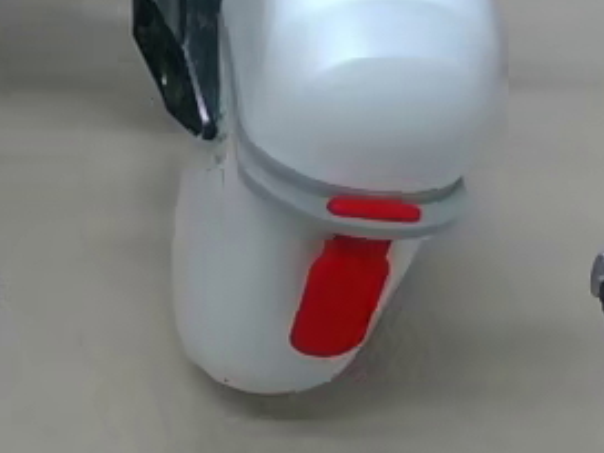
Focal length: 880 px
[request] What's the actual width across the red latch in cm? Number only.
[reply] 1.4
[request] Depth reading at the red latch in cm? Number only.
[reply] 16.1
